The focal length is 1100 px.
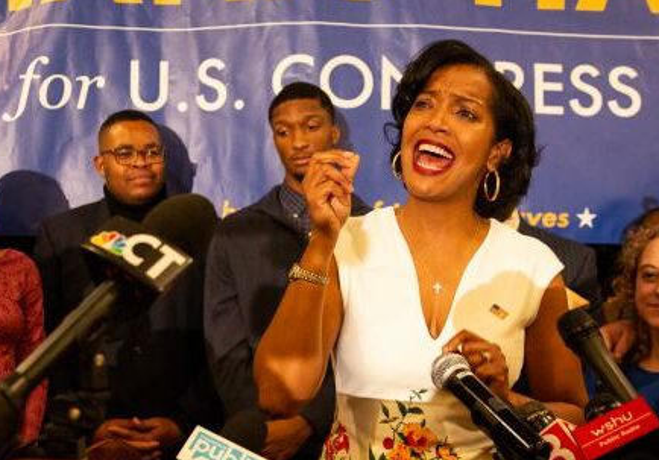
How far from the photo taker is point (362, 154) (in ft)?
12.6

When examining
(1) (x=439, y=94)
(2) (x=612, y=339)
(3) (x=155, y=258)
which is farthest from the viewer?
(2) (x=612, y=339)

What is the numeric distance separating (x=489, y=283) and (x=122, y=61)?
6.71 ft

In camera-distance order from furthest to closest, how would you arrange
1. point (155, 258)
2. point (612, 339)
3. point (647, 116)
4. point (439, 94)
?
point (647, 116), point (612, 339), point (439, 94), point (155, 258)

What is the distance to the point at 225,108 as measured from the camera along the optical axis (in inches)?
153

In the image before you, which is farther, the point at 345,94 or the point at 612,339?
the point at 345,94

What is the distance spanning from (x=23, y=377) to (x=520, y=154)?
151 cm

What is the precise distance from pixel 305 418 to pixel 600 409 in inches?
64.8

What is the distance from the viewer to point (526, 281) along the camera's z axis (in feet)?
7.56

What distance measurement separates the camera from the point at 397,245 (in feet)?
7.59

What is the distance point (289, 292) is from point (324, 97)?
170cm

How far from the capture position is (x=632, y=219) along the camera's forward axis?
12.5ft

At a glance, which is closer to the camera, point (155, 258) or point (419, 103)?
point (155, 258)

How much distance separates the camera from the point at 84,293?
360 cm

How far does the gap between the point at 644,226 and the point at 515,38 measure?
796mm

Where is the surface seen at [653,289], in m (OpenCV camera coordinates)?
(0.90, 0.17, 3.14)

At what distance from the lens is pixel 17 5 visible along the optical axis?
3910 mm

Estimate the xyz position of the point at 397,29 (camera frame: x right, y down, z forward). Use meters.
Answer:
(0.23, -0.69, 3.87)

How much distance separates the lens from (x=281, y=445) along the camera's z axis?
3.09 m

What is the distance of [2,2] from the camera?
3.91 meters

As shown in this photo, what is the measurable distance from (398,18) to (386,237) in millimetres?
1717

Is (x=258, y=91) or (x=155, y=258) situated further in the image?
(x=258, y=91)

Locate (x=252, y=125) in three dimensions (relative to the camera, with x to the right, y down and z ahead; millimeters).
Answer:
(-270, -367, 3878)
